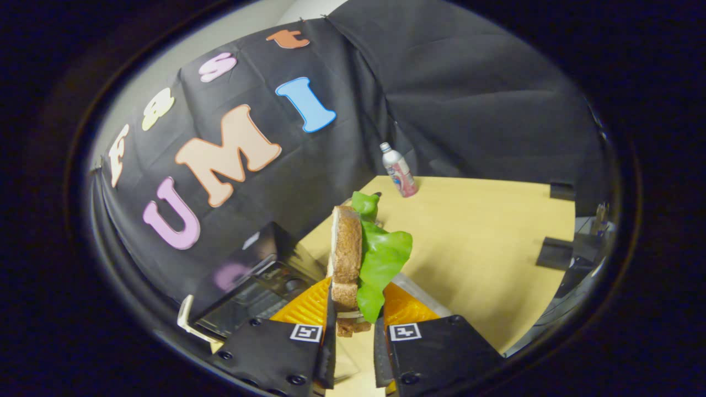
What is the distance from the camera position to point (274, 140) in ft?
1.970

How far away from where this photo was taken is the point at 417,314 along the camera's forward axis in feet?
0.256

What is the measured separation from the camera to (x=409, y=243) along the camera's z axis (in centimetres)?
10.0

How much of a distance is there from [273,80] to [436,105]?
0.734 m

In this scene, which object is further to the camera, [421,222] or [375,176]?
[375,176]

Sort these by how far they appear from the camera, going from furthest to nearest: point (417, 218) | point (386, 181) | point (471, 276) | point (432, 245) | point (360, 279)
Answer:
point (386, 181) > point (417, 218) > point (432, 245) > point (471, 276) > point (360, 279)

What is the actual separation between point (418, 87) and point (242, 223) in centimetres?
101.3

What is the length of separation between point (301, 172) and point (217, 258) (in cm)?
55.9

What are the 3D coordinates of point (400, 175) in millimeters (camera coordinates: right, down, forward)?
(126, -100, 499)

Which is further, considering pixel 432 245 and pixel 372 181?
pixel 372 181

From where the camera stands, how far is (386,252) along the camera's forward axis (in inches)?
3.90

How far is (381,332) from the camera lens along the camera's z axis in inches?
2.59

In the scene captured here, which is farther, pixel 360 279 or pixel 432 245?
pixel 432 245

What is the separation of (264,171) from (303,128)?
0.248 metres

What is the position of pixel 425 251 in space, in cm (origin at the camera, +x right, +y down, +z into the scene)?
(14.0, 10.7, 33.8)

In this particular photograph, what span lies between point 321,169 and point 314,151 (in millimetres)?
89

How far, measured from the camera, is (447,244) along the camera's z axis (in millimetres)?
323

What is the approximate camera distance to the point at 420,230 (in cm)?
39.4

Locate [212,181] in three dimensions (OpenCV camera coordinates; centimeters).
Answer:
(-53.8, -10.4, 50.8)

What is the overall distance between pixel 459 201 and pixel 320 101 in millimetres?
701

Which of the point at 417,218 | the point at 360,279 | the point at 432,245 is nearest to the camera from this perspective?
the point at 360,279

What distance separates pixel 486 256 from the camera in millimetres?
250

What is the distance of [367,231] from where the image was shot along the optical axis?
0.364 ft
